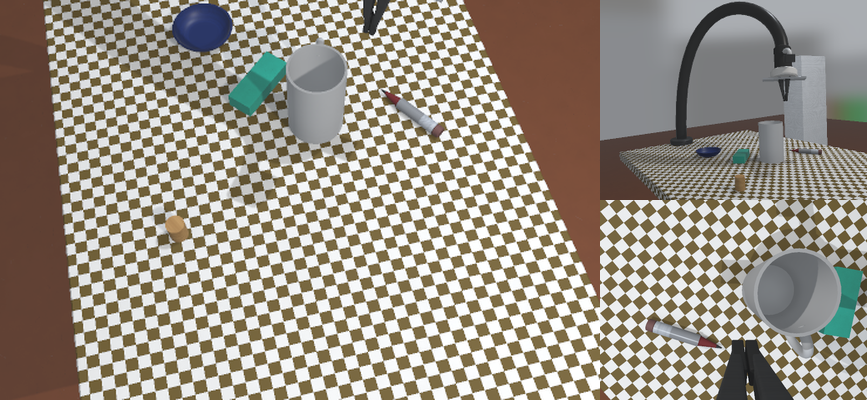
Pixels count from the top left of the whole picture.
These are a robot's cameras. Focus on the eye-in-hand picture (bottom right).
direct distance the mug at 794,295–the spot at 788,201 - 12 centimetres
sensor-to-marker at 678,334 distance - 27 centimetres
the mug at 794,295 depth value - 28 centimetres
the spot at 788,201 depth from viewpoint - 28 centimetres
3D dist the block at 846,304 to the marker at 678,334 - 21 centimetres
